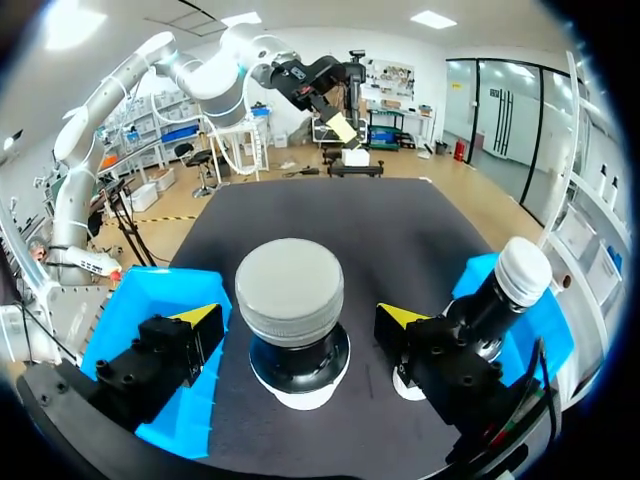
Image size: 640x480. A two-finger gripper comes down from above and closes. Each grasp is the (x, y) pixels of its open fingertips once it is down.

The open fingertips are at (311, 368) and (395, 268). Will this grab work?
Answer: No

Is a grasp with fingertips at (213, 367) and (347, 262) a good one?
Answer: Yes

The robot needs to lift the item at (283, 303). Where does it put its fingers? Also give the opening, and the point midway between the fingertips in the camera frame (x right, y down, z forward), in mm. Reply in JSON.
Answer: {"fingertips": [[226, 338], [364, 319]], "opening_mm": 62, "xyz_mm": [-5, 42, 84]}

